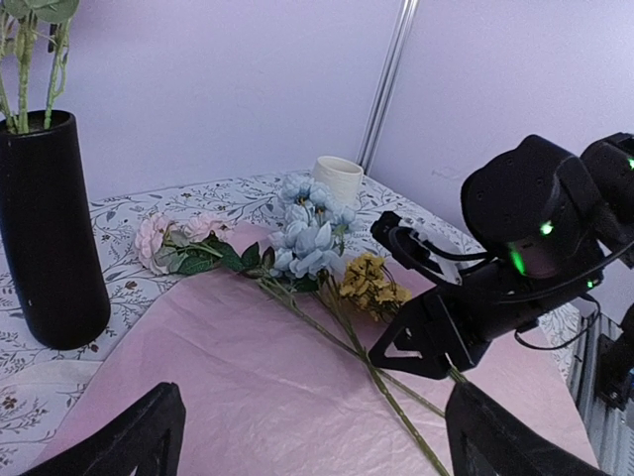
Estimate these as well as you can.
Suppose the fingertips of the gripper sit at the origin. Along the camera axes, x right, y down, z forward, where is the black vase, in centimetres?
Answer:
(-20.2, -6.4, 10.5)
